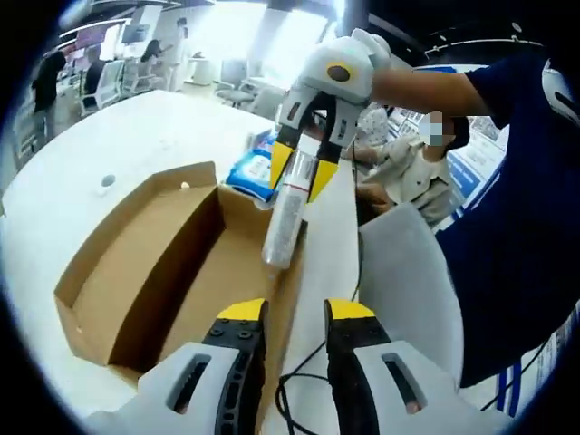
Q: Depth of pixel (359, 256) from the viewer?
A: It's about 43.1 cm away.
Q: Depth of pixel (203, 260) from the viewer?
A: It's about 26.9 cm away.
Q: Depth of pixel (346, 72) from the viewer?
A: It's about 13.8 cm away.
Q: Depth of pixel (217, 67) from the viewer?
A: It's about 301.1 cm away.
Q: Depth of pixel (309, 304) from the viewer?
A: It's about 29.1 cm away.
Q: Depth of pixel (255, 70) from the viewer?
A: It's about 278.8 cm away.
